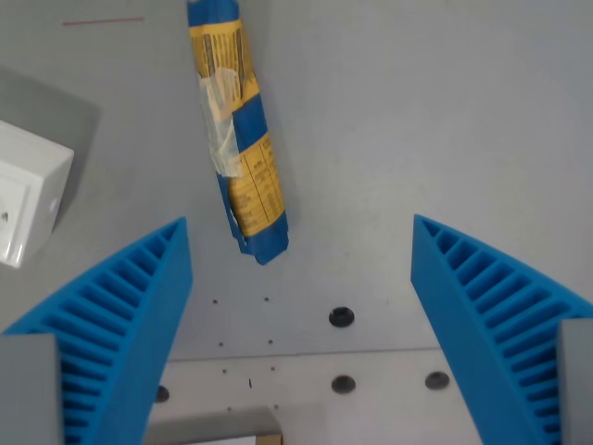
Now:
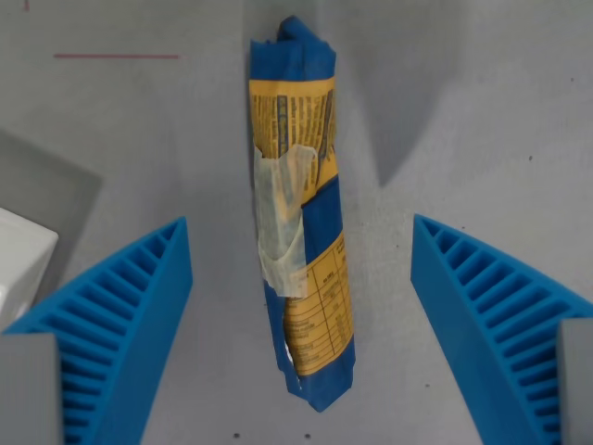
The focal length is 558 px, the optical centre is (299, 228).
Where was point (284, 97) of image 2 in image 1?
[208, 35]
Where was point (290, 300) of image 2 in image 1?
[231, 180]
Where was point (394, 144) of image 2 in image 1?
[298, 69]
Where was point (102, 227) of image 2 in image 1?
[103, 145]
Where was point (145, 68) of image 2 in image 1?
[121, 27]
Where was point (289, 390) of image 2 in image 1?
[241, 251]
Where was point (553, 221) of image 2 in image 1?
[419, 119]
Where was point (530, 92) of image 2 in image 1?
[386, 25]
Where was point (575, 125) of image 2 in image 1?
[422, 46]
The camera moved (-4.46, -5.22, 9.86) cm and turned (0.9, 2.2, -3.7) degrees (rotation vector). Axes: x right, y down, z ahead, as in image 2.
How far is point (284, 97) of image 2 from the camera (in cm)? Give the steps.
In image 1: (208, 35)
Lens distortion: small
With the camera's turn undone = (208, 35) rotated by (-0.9, -2.2, 3.7) degrees = (199, 37)
Parallax in x = 199 − 284 = -85 px
Pixels from centre = 199 − 299 = -100 px
Depth = (focal length × move right − pixels from centre × move ahead) ÷ parallax = (558 × (-4.46) − (-100) × 9.86) ÷ (-85) = (-2488.68 − (-986)) ÷ (-85) = -1502.68 ÷ (-85) = 17.7 cm
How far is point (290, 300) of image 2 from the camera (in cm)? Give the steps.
In image 1: (231, 180)
Lens distortion: small
With the camera's turn undone = (231, 180) rotated by (-0.9, -2.2, 3.7) degrees = (212, 184)
Parallax in y = 184 − 300 = -116 px
Pixels from centre = 184 − 228 = -44 px
Depth = (focal length × move down − pixels from centre × move ahead) ÷ parallax = (558 × (-5.22) − (-44) × 9.86) ÷ (-116) = (-2912.76 − (-433.84)) ÷ (-116) = -2478.92 ÷ (-116) = 21.4 cm
